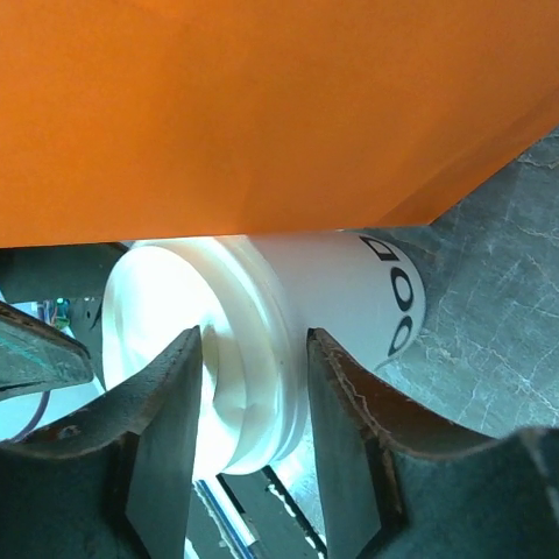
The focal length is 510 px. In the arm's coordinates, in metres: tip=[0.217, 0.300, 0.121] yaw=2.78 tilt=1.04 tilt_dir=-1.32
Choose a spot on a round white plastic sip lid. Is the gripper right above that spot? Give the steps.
Round white plastic sip lid: at (181, 284)
Spot straight below the gripper: (254, 337)
Gap right in the image ≈ -0.022 m
Gap up in the image ≈ 0.015 m
Image right, in the arm's axes = (cos(yaw), sin(yaw)) = (cos(2.78), sin(2.78)) = (-0.935, 0.354)
Image up, in the arm's axes = (-sin(yaw), cos(yaw)) = (-0.354, -0.935)
Move = gap right · image right + gap up · image up = -0.022 · (-0.935, 0.354) + 0.015 · (-0.354, -0.935) = (0.015, -0.022) m
New position = tip + move = (0.217, 0.300) + (0.015, -0.022) = (0.232, 0.278) m
Distance to move = √(0.015² + (-0.022)²) = 0.027 m
Lined up (within 0.02 m)? 0.027 ≥ 0.02, so no
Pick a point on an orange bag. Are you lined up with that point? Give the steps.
Orange bag: at (13, 122)
Spot straight below the gripper: (254, 337)
Gap right in the image ≈ 0.019 m (as if seen from straight overhead; perspective puts the point's pixel left of the landing spot)
Gap up in the image ≈ 0.050 m
Image right, in the arm's axes = (cos(yaw), sin(yaw)) = (cos(2.78), sin(2.78)) = (-0.935, 0.354)
Image up, in the arm's axes = (-sin(yaw), cos(yaw)) = (-0.354, -0.935)
Move = gap right · image right + gap up · image up = 0.019 · (-0.935, 0.354) + 0.050 · (-0.354, -0.935) = (-0.035, -0.040) m
New position = tip + move = (0.217, 0.300) + (-0.035, -0.040) = (0.182, 0.260) m
Distance to move = √((-0.035)² + (-0.040)²) = 0.053 m
Lined up (within 0.02 m)? 0.053 ≥ 0.02, so no
